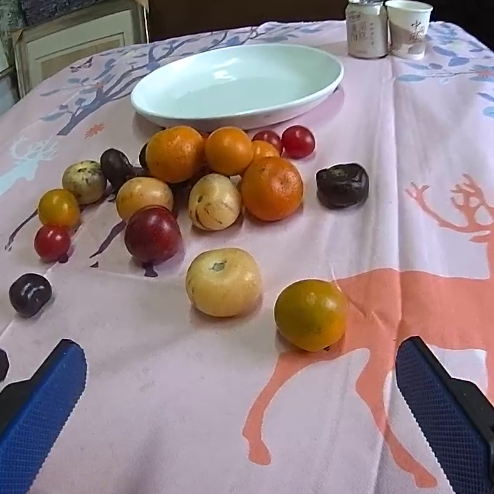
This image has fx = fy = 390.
### Suppose a robot must pull the paper cup, not push it, so it lines up with the image centre. Which side of the paper cup should the gripper hold, right or left?
left

### If the robot shifts sideways to the camera's right, does it go toward or away from the paper cup?
toward

### If a sonar at the camera pinged, whose echo would come back last, the paper cup or the pale yellow fruit @ (223, 281)?
the paper cup

